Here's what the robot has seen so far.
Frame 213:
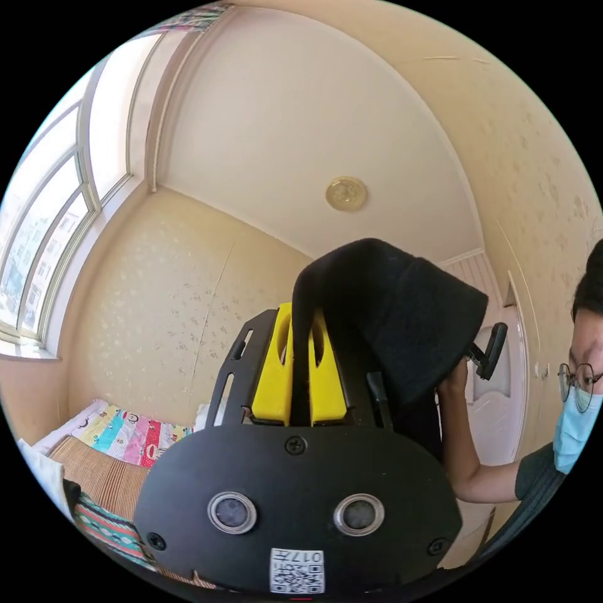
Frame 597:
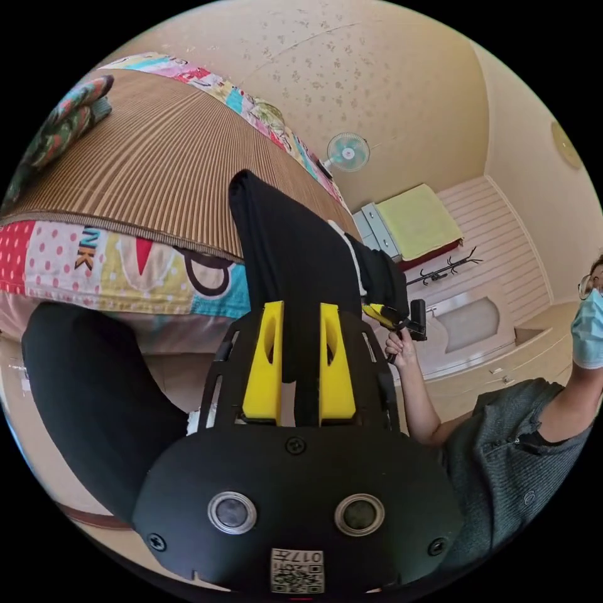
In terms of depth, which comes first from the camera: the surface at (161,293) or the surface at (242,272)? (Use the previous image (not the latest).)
The surface at (161,293).
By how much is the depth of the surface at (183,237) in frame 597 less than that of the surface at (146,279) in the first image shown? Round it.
1.4 metres.
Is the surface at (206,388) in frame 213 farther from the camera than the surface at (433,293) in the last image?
No.
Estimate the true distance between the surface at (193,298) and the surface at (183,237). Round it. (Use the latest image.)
0.1 metres.
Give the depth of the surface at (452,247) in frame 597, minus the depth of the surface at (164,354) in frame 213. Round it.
0.4 metres.
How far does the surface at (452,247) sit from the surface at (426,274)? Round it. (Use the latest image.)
0.6 metres.
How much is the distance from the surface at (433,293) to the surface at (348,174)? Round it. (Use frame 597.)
2.0 metres.
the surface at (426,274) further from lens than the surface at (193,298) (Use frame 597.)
Yes.
